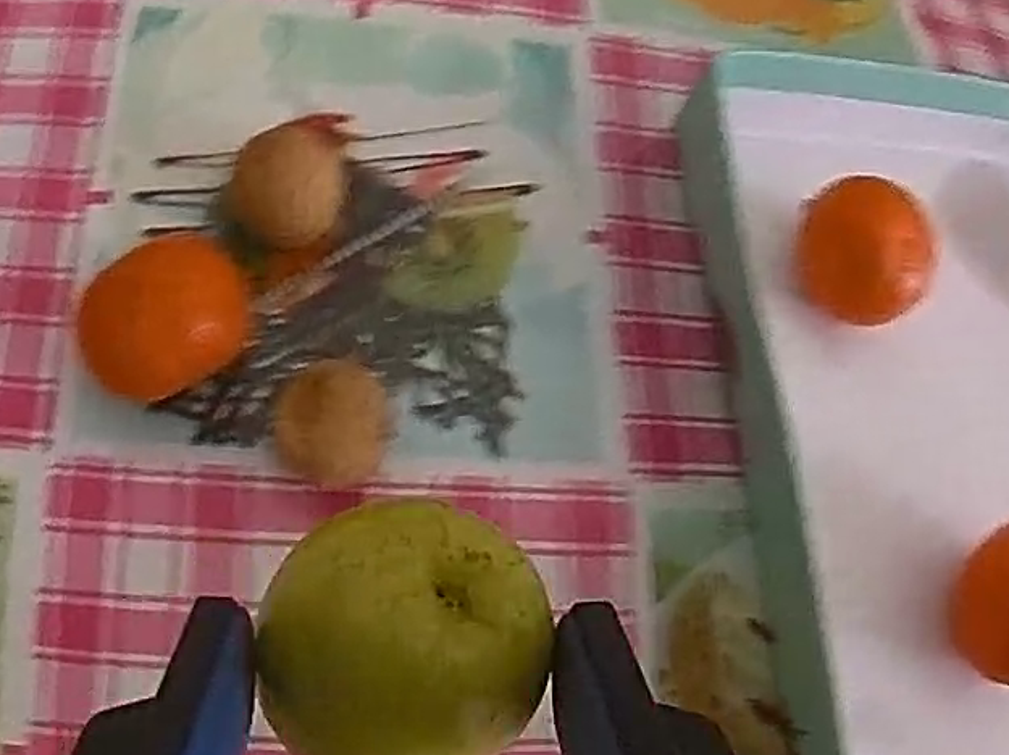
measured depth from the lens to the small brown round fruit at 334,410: 7 inches.
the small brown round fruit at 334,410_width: 1 inch.
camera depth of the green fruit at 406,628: 4 inches.
